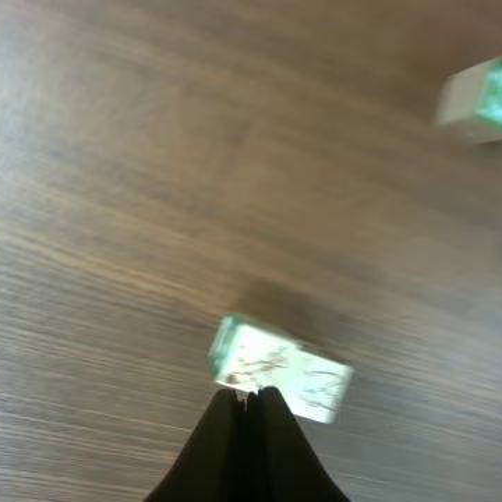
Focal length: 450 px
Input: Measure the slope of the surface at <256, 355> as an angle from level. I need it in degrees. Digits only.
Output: 1
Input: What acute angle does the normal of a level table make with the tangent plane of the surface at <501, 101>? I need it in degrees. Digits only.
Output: 84
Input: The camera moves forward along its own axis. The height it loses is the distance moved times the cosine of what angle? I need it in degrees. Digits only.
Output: 15
